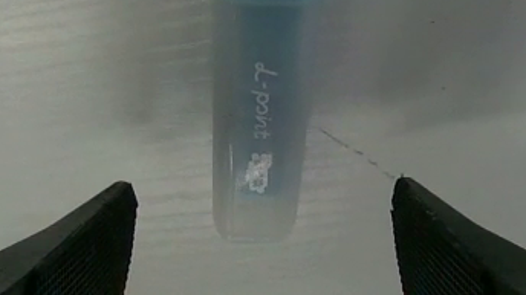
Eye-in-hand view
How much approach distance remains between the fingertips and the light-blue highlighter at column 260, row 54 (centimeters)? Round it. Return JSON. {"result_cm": 2}
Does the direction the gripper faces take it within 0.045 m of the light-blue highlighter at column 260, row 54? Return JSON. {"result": true}
